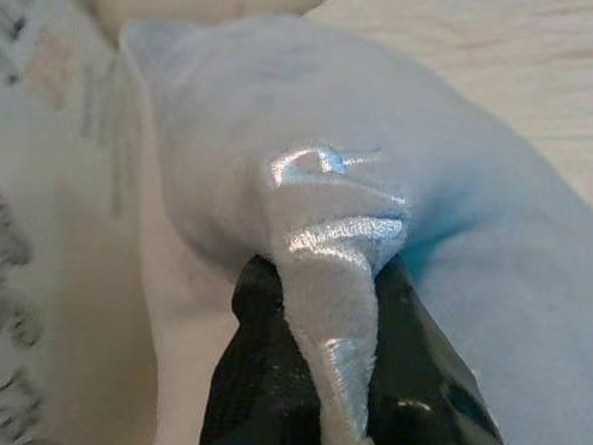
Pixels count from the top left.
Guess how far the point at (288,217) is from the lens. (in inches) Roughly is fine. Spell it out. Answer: three inches
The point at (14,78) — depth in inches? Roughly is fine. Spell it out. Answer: fourteen inches
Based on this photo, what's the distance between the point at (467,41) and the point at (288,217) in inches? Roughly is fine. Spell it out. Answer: twenty-eight inches
